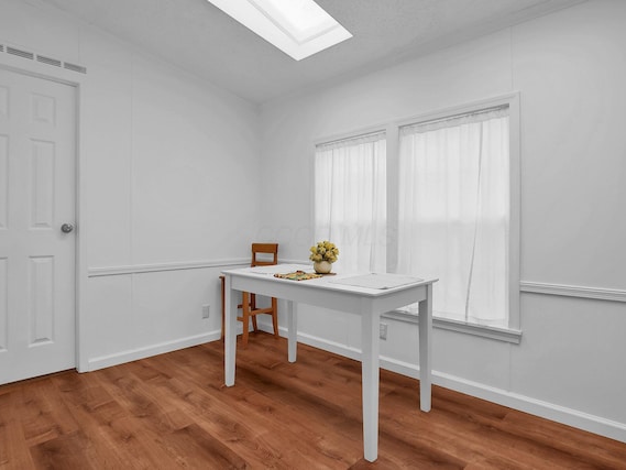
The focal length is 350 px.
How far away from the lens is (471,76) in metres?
2.29

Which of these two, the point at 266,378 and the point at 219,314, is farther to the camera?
the point at 219,314

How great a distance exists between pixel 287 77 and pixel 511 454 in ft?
10.6

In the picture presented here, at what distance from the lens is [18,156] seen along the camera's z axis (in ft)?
8.13

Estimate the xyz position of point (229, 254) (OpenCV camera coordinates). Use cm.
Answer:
(-86, 21, 363)

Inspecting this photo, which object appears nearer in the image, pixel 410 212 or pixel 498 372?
pixel 498 372

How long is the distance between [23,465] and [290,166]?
9.28 ft

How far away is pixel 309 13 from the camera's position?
2.70 metres

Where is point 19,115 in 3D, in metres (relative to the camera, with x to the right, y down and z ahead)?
(-2.04, -0.83, 2.47)

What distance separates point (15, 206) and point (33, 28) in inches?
49.1

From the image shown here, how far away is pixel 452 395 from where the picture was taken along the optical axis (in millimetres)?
2277

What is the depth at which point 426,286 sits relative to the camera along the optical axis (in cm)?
210

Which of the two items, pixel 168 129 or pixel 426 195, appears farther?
pixel 168 129

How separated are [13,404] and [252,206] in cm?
243

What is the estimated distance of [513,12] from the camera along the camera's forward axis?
6.86 ft

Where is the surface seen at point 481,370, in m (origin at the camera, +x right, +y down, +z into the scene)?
(1.11, 0.89, 2.24)

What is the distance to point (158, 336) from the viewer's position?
3110mm

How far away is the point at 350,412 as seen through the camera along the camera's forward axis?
210 centimetres

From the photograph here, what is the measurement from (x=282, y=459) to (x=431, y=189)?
193 centimetres

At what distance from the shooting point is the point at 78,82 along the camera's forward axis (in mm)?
2657

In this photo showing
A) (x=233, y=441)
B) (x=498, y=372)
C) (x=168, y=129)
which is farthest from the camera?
(x=168, y=129)

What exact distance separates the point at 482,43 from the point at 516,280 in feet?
5.11

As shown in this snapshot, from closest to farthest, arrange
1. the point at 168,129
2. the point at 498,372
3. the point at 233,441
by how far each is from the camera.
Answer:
the point at 233,441 < the point at 498,372 < the point at 168,129
